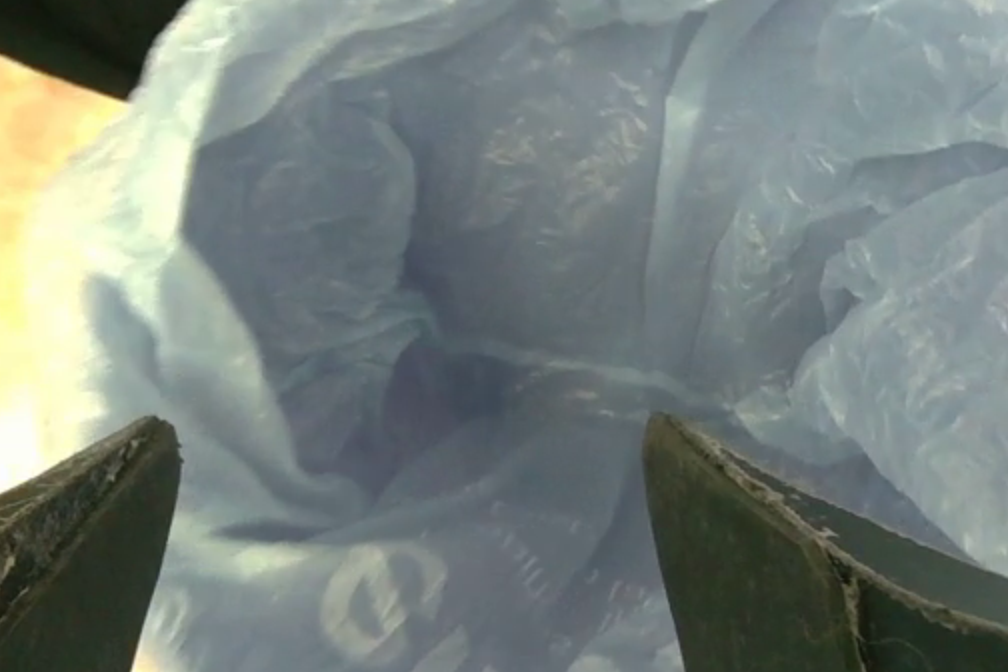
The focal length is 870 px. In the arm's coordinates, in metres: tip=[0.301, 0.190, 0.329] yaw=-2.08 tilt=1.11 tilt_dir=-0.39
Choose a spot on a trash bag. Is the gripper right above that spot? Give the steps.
Trash bag: pixel (641, 119)
Spot straight below the gripper: (530, 478)
Offset right in the picture ~ 0.047 m
Offset up in the picture ~ 0.123 m
Picture right, in the arm's axes = (cos(yaw), sin(yaw)) = (cos(-2.08), sin(-2.08)) = (-0.487, -0.873)
Picture up, in the arm's axes = (-sin(yaw), cos(yaw)) = (0.873, -0.487)
Move = offset right * picture right + offset up * picture up = 0.047 * (-0.487, -0.873) + 0.123 * (0.873, -0.487) = (0.084, -0.101) m
Goal = tip + move = (0.301, 0.190) + (0.084, -0.101) = (0.385, 0.089) m
Distance to move = sqrt(0.084**2 + (-0.101)**2) = 0.131 m
Lined up (within 0.02 m)? 0.131 >= 0.02, so no
